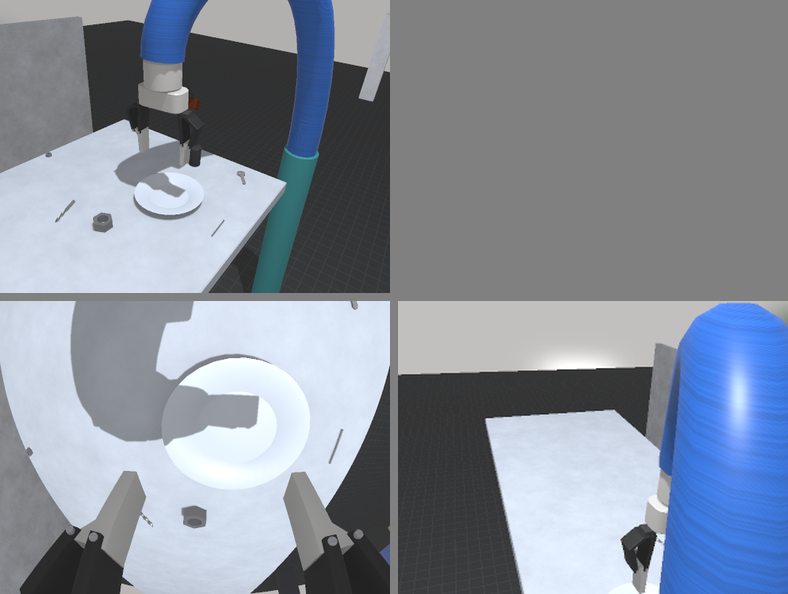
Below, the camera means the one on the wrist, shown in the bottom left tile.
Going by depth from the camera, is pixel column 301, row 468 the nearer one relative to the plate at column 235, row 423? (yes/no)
No.
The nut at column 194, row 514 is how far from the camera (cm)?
Approximately 24.5 cm.
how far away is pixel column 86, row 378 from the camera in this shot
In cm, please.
Approximately 16.4 cm.
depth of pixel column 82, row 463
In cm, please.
Approximately 23.3 cm.
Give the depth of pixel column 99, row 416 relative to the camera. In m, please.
Approximately 0.188 m.
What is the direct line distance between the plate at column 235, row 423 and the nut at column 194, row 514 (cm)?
Approximately 13.9 cm.
